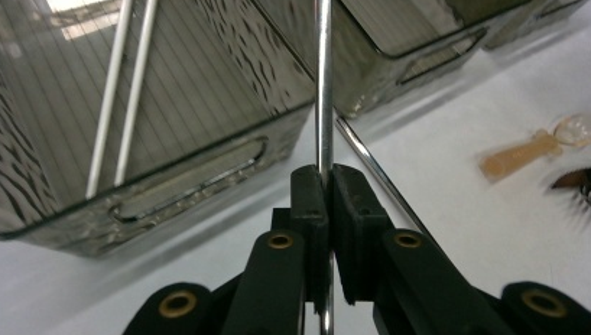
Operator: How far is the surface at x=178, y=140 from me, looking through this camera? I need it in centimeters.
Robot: about 22 cm
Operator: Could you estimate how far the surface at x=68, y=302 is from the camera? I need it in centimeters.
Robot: about 17 cm
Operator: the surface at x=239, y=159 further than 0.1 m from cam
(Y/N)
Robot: Y
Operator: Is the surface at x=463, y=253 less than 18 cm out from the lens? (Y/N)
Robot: N
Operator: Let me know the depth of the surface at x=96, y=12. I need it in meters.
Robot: about 0.25 m
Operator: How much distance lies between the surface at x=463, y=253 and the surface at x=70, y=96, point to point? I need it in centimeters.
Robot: about 30 cm
